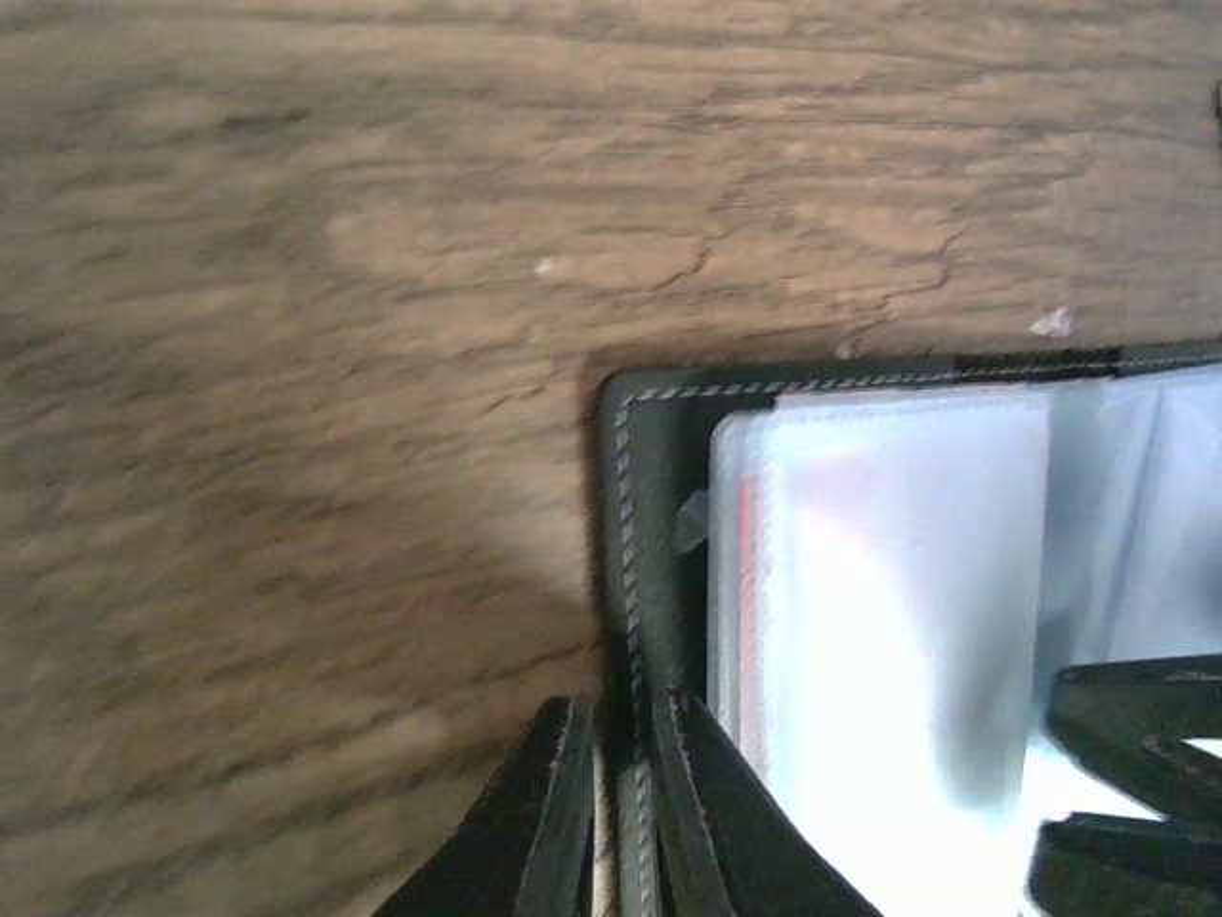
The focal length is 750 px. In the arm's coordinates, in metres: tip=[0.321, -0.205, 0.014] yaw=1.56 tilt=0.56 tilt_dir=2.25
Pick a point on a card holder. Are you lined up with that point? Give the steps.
Card holder: at (659, 415)
Going straight down, the gripper lands at: (615, 730)
Gap right in the image: about 0.006 m
Gap up in the image: about 0.041 m
Image right, in the arm's axes = (cos(yaw), sin(yaw)) = (cos(1.56), sin(1.56)) = (0.011, 1.000)
Image up, in the arm's axes = (-sin(yaw), cos(yaw)) = (-1.000, 0.011)
Move = gap right * image right + gap up * image up = 0.006 * (0.011, 1.000) + 0.041 * (-1.000, 0.011) = (-0.041, 0.006) m
New position = tip + move = (0.321, -0.205) + (-0.041, 0.006) = (0.280, -0.199) m
Distance to move = sqrt((-0.041)^2 + 0.006^2) = 0.041 m
Lined up (within 0.02 m)? 0.041 >= 0.02, so no
